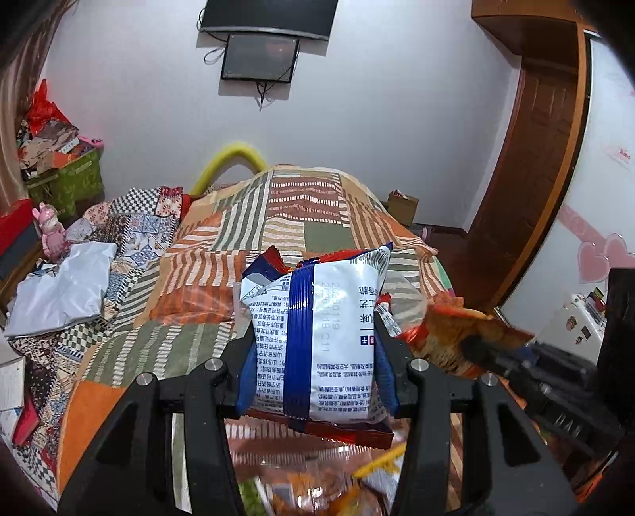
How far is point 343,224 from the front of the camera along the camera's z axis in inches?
22.08

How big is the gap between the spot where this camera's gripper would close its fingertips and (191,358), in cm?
20.8

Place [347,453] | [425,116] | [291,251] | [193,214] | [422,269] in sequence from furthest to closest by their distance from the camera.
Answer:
1. [425,116]
2. [193,214]
3. [422,269]
4. [291,251]
5. [347,453]

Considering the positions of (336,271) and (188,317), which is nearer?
(336,271)

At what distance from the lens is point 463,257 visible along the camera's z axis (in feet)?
6.24

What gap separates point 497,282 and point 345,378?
85.71 inches

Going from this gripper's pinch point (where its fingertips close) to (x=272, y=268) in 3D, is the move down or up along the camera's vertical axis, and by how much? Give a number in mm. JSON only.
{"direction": "up", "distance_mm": 28}

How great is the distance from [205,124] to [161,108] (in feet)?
1.05

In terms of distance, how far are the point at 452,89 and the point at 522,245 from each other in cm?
133.7

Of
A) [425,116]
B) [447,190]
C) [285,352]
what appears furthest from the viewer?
[447,190]

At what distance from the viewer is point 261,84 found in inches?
43.83

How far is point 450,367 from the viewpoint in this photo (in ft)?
0.47

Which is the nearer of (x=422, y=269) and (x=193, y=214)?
(x=422, y=269)

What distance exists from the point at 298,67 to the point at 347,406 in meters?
1.53

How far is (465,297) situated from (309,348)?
68.06 inches

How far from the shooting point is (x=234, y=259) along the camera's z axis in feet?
1.29

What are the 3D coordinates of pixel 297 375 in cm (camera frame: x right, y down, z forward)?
(-0.9, 4.8, 9.1)

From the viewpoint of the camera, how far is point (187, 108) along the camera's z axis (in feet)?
3.55

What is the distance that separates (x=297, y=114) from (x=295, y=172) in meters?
0.85

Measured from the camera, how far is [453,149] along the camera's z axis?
1.63 m

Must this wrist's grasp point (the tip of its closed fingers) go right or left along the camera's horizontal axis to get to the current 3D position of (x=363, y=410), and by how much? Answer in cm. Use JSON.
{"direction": "right", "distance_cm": 1.9}

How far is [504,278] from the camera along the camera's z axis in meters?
1.59

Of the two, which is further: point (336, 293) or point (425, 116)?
point (425, 116)

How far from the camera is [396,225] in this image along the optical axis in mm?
651

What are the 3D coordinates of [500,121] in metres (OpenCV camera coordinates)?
(1.673, -1.239, 1.512)

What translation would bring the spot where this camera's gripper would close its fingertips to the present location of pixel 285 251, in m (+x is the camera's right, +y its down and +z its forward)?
(-0.060, -0.043, 0.314)

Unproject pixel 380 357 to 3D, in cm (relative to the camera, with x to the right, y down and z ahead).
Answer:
(2.4, 3.9, 8.7)
